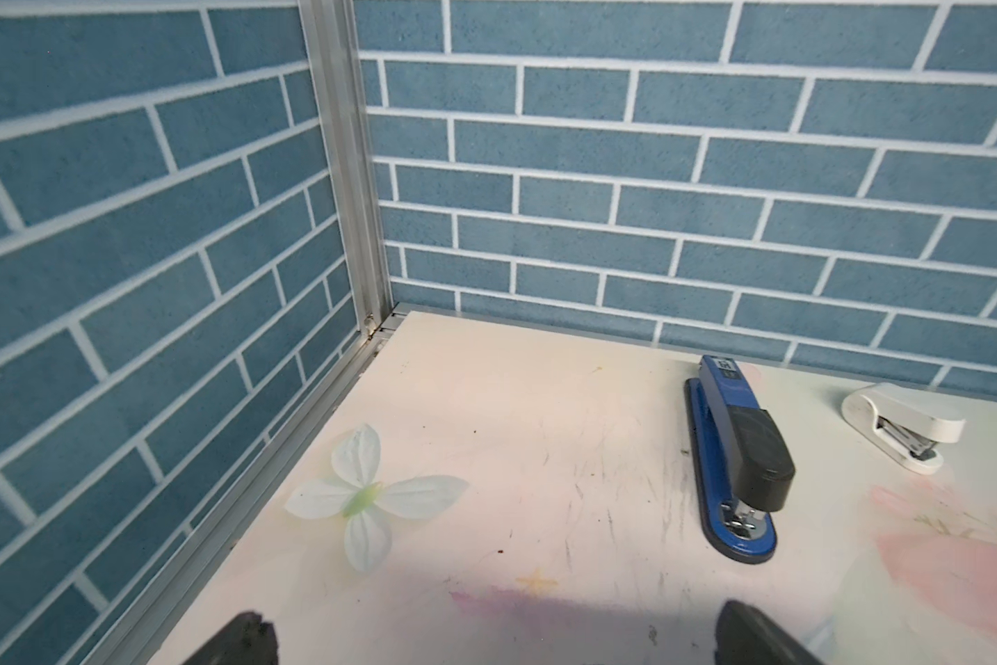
To reach the small white stapler, the hand has to go right.
Measured along the approach axis, the fingertips are short of the small white stapler by 20 cm.
